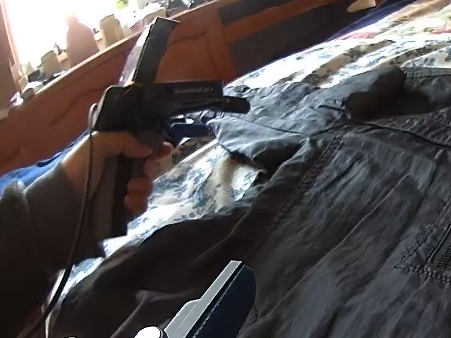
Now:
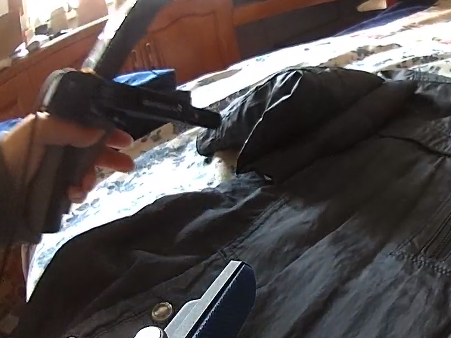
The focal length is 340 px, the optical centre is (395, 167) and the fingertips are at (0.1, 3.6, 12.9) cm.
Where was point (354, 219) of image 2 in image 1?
[355, 233]
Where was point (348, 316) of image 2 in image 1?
out of view
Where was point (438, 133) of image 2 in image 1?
[436, 124]
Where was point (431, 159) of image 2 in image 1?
[431, 152]
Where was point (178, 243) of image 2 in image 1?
[182, 278]
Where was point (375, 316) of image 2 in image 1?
[382, 337]
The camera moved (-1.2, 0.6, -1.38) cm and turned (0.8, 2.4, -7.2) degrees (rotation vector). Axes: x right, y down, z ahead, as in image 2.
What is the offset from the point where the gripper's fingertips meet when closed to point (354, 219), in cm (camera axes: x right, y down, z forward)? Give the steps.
In image 1: (355, 233)
Lens distortion: small
With the camera's turn undone = (355, 233) rotated by (-0.8, -2.4, 7.2) degrees = (332, 232)
Parallax in x = 332 - 354 = -22 px
Pixels from centre = 332 - 395 = -63 px
Depth = (focal length * move right - pixels from centre * move ahead) / parallax = (340 * (-1.2) - (-63) * (-1.38)) / (-22) = (-408 - 86.94) / (-22) = -494.94 / (-22) = 22.5 cm
Right of the camera = (x - centre x) * depth / focal length = (354 - 395) * 22.5 / 340 = -2.7 cm
Down from the camera = (y - centre y) * depth / focal length = (219 - 167) * 22.5 / 340 = 3.4 cm
Offset = (right, down, depth) - fingertips = (-2.7, 3.4, 22.5) - (0.1, 3.6, 12.9) = (-2.8, -0.2, 9.6) cm
Would closing now pinch that exact spot? no
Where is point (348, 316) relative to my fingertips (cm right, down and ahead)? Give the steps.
In image 1: out of view, so can't triangulate
Depth ~ 15.2 cm
Right of the camera ~ -2.2 cm
Down from the camera ~ 7.2 cm
Offset = (right, down, depth) - fingertips = (-2.2, 7.2, 15.2) - (0.1, 3.6, 12.9) = (-2.3, 3.6, 2.3) cm
Would closing now pinch that exact spot? no
